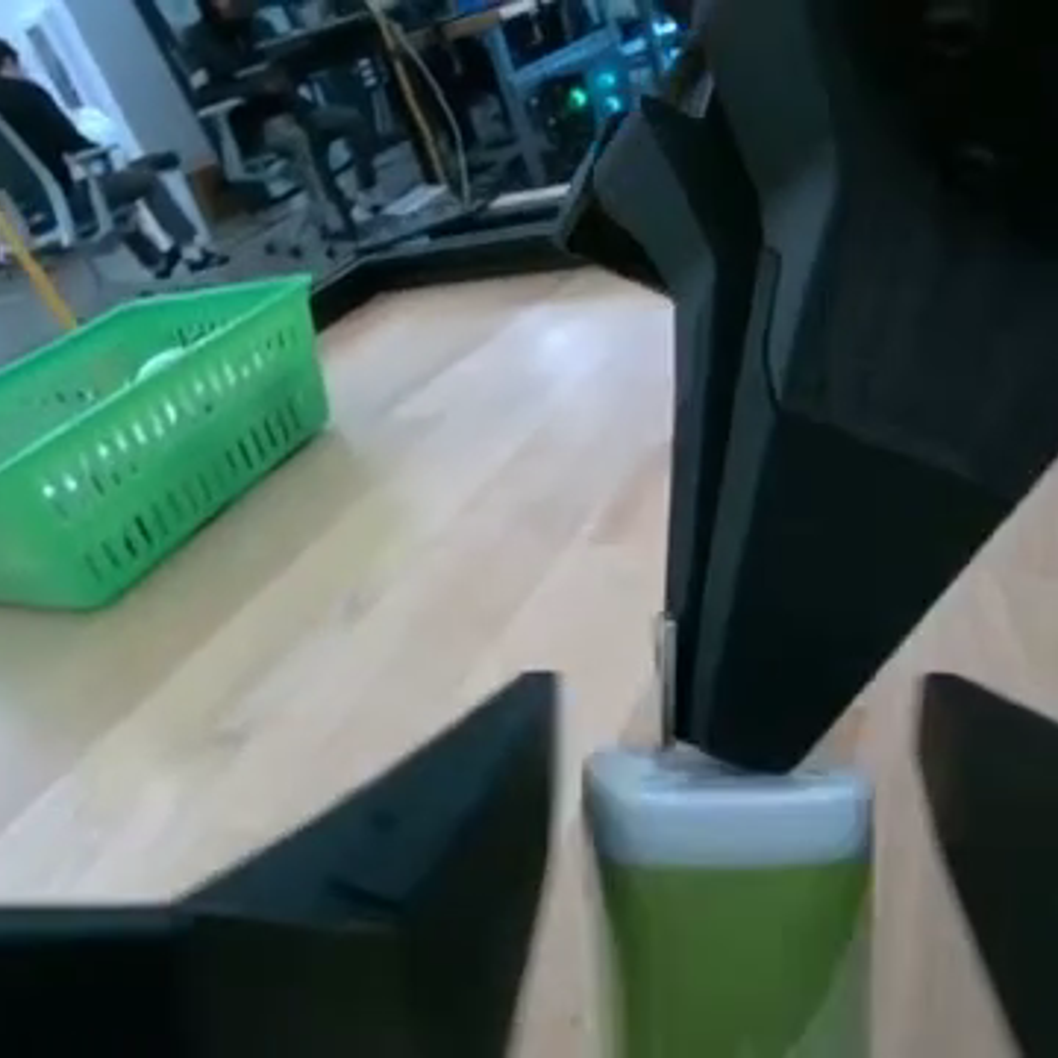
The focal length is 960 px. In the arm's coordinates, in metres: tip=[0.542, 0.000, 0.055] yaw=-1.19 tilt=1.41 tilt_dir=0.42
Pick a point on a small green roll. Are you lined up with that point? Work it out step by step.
Small green roll: at (730, 912)
Spot straight below the gripper: (736, 705)
Offset right in the image ~ -0.003 m
Offset up in the image ~ -0.024 m
Image right, in the arm's axes = (cos(yaw), sin(yaw)) = (cos(-1.19), sin(-1.19)) = (0.372, -0.928)
Image up, in the arm's axes = (-sin(yaw), cos(yaw)) = (0.928, 0.372)
Move = offset right * image right + offset up * image up = -0.003 * (0.372, -0.928) + (-0.024) * (0.928, 0.372) = (-0.023, -0.006) m
Goal = tip + move = (0.542, 0.000) + (-0.023, -0.006) = (0.519, -0.006) m
Distance to move = sqrt((-0.023)**2 + (-0.006)**2) = 0.024 m
Lined up (within 0.02 m)? 0.024 >= 0.02, so no
